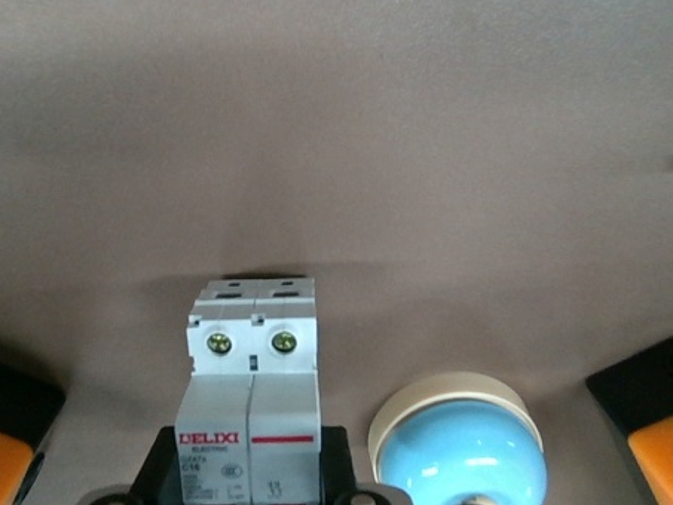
please estimate depth for the breaker at column 251, row 424
(in millimeters)
141 millimetres

Does point column 441, row 473 sit beyond the 300 millimetres mark from the camera?
nope

Determine whether point column 116, row 288 is positioned farther from the camera than point column 382, row 40.
yep

Point column 630, row 370 further away than point column 88, row 177?
yep

Point column 531, row 490 — depth, in millimeters?
198 millimetres

